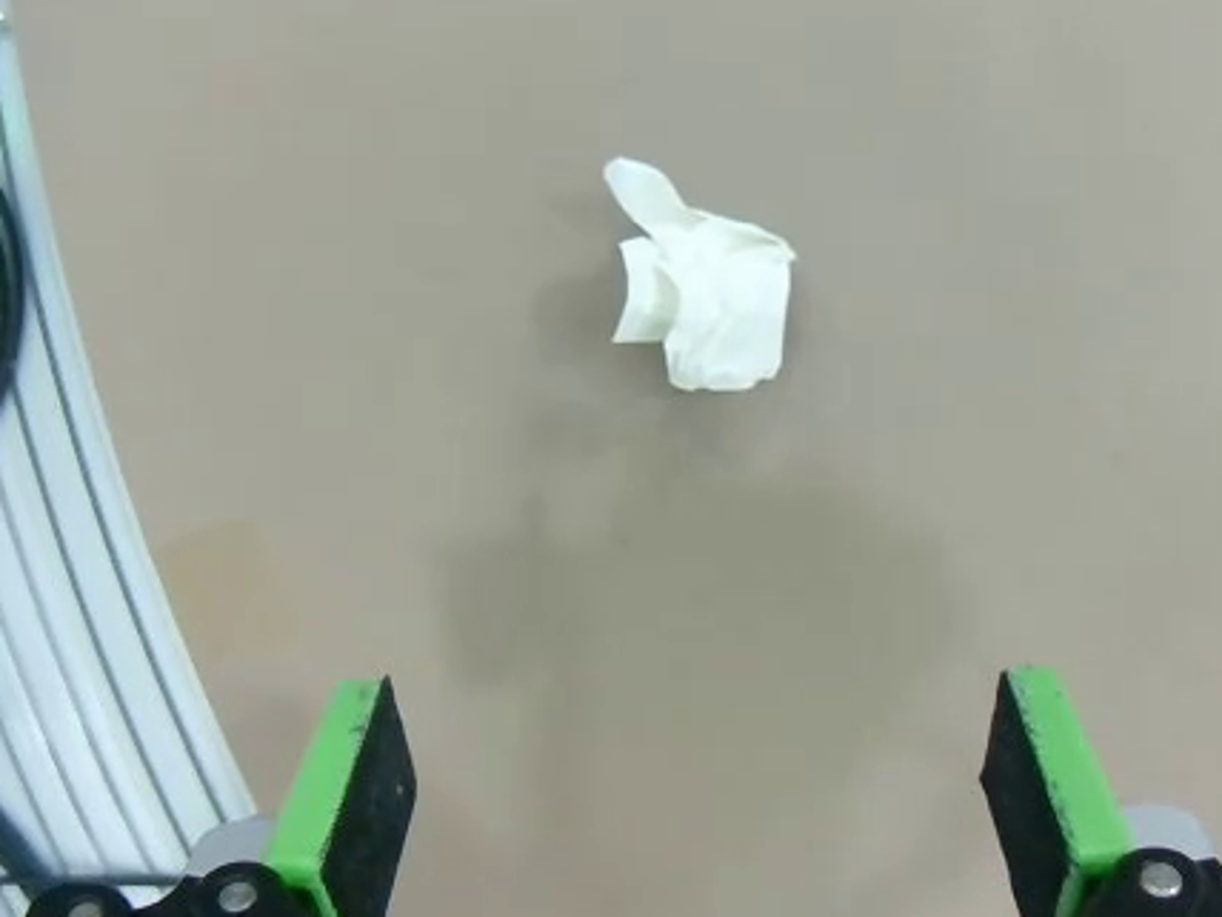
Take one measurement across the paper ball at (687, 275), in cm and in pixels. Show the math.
Physical size ≈ 5.1 cm
Edges: (623, 275), (792, 275)
Size in the image = 792 − 623 = 169 px
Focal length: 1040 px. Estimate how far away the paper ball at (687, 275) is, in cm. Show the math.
Depth = focal length × physical size ÷ size in the image = 1040 × 5.1 ÷ 169 = 31.4 cm
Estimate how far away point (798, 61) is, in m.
0.330
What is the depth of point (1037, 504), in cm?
32.8
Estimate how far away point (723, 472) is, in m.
0.326
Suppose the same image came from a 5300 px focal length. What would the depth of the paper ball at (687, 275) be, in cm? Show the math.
Depth = focal length × physical size ÷ size in the image = 5300 × 5.1 ÷ 169 = 159.9 cm
